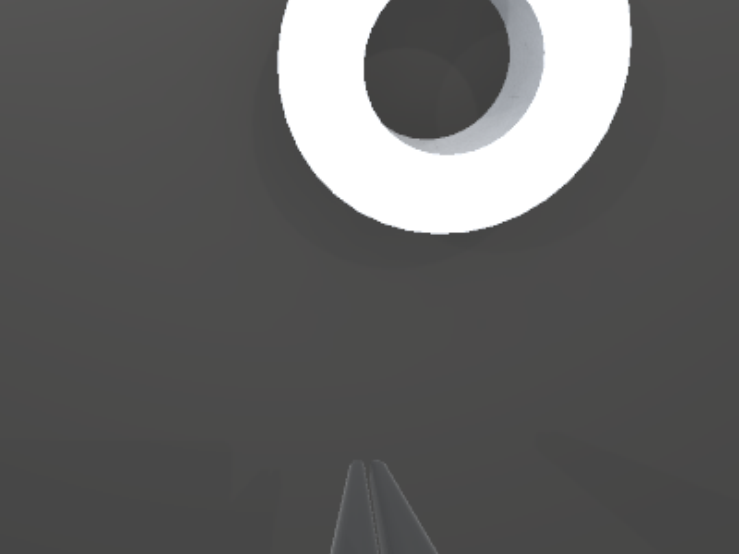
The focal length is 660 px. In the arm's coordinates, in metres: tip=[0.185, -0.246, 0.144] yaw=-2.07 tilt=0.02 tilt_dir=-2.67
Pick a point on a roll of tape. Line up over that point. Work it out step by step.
Roll of tape: at (542, 87)
Going straight down, the gripper lands at: (340, 324)
Offset right in the picture ≈ 0.034 m
Offset up in the picture ≈ 0.054 m
Picture right, in the arm's axes = (cos(yaw), sin(yaw)) = (cos(-2.07), sin(-2.07)) = (-0.479, -0.878)
Picture up, in the arm's axes = (-sin(yaw), cos(yaw)) = (0.878, -0.479)
Move = offset right × picture right + offset up × picture up = 0.034 × (-0.479, -0.878) + 0.054 × (0.878, -0.479) = (0.031, -0.056) m
New position = tip + move = (0.185, -0.246) + (0.031, -0.056) = (0.216, -0.302) m
Length of the move = √(0.031² + (-0.056)²) = 0.064 m
Lined up before moving (within 0.02 m)? 0.064 ≥ 0.02, so no
